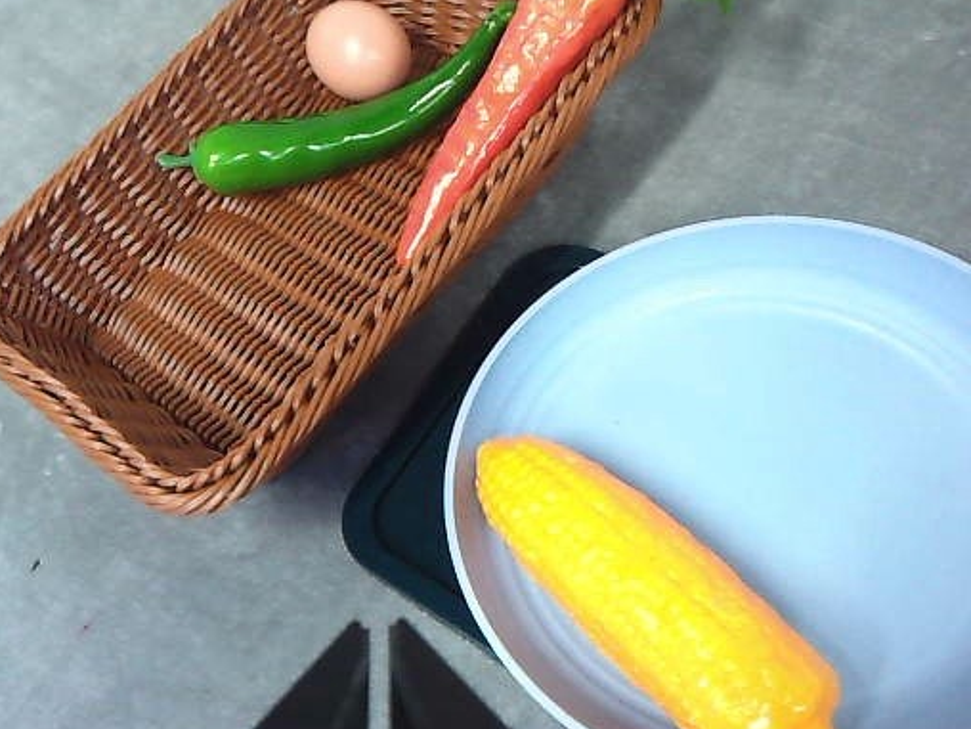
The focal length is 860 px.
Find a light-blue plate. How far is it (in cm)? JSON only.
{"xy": [744, 366], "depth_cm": 31.3}
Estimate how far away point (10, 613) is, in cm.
36.7
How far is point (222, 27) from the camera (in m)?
0.408
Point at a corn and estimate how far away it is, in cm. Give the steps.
Pixel: (656, 601)
Endpoints: (600, 652), (706, 546)
Span in pixels = sqrt((706 - 600)^2 + (652 - 546)^2) = 150 px
Real span ≈ 4.5 cm
Distance from the camera = focal length * real span / span in pixels = 860 * 4.5 / 150 = 25.8 cm
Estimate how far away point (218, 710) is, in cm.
31.9
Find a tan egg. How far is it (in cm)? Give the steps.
Pixel: (360, 44)
Endpoints: (314, 70), (402, 26)
Span in pixels = sqrt((402 - 314)^2 + (70 - 26)^2) = 98 px
Real span ≈ 4.6 cm
Distance from the camera = focal length * real span / span in pixels = 860 * 4.6 / 98 = 40.4 cm
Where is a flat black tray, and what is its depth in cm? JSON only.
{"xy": [398, 509], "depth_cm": 33.2}
